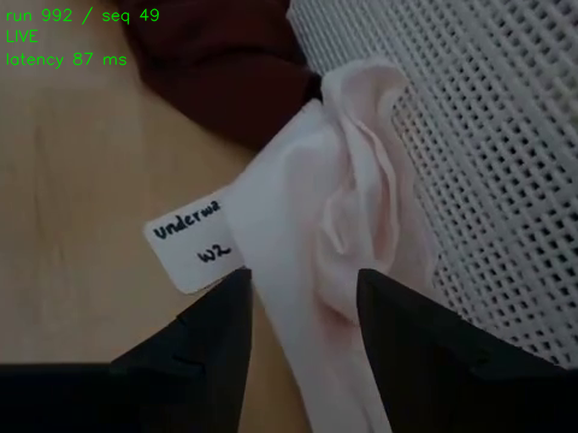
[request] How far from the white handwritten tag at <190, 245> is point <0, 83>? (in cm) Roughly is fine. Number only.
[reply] 11
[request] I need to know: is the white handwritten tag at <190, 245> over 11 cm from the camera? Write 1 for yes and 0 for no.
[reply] 1
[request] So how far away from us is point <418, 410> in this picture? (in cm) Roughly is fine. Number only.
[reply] 7
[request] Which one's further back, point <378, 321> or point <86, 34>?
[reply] point <86, 34>
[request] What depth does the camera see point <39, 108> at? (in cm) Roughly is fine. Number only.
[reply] 16
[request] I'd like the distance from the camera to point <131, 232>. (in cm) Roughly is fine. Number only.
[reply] 15
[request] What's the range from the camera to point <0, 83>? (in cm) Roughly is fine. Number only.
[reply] 16
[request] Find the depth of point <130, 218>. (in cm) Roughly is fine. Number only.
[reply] 16
